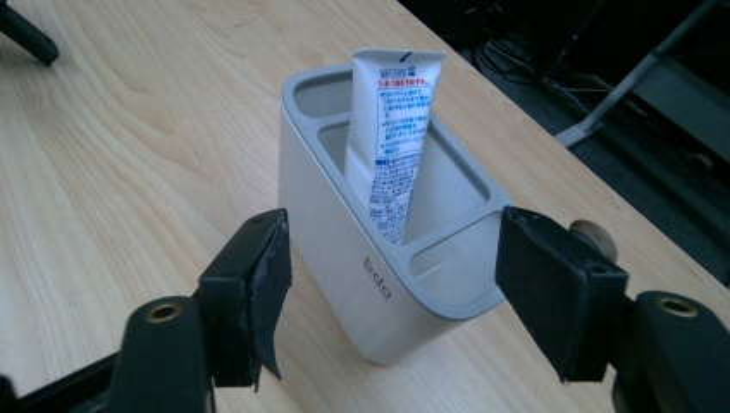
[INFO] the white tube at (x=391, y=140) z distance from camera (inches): 7.2
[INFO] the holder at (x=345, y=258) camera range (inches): 7.5
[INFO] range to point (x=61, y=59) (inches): 12.4
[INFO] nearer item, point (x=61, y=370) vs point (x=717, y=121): point (x=61, y=370)
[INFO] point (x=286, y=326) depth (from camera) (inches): 9.4
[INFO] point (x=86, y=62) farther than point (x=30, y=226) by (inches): 3.3
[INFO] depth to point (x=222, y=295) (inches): 2.6
